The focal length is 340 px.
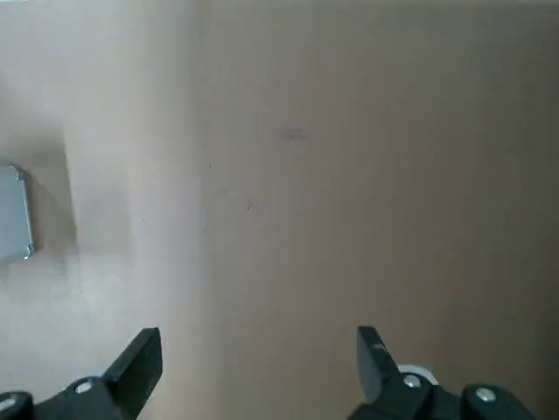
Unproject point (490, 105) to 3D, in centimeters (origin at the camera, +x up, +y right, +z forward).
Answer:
(19.4, 38.5, 61.5)

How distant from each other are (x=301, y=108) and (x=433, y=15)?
0.28 meters

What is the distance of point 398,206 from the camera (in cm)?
62.8

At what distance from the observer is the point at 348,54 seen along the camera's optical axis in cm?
59.5

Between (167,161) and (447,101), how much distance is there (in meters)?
0.52

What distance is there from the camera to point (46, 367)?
0.63m

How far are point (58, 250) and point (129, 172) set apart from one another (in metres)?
0.20

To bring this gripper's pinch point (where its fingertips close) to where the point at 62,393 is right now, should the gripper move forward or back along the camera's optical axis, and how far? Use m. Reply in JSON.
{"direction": "back", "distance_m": 0.061}

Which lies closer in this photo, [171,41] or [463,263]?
[171,41]

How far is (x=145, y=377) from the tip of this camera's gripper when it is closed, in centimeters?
5.3

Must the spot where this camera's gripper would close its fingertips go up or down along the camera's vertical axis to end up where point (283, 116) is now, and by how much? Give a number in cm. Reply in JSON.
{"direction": "up", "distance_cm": 22.3}

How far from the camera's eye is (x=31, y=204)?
0.60m

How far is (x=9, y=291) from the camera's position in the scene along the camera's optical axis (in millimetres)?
614

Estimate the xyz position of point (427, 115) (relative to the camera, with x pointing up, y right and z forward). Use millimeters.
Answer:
(174, 267, 612)

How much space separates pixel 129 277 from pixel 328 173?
1.353ft

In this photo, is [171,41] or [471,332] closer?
[171,41]

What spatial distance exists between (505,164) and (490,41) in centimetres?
22.2

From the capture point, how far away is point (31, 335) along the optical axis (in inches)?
24.59

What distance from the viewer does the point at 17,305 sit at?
2.026ft

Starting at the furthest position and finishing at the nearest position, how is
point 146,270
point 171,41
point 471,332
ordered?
point 471,332 > point 146,270 > point 171,41

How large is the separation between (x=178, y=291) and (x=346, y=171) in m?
0.38

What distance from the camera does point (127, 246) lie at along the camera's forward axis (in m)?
0.61

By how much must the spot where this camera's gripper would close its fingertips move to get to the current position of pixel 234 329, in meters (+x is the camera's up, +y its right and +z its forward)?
(-0.168, -0.079, 0.484)

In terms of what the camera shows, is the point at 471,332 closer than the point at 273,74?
No

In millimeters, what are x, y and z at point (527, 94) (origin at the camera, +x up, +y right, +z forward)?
(216, 454, 616)

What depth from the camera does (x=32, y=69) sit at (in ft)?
1.89

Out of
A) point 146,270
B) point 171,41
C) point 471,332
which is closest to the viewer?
point 171,41
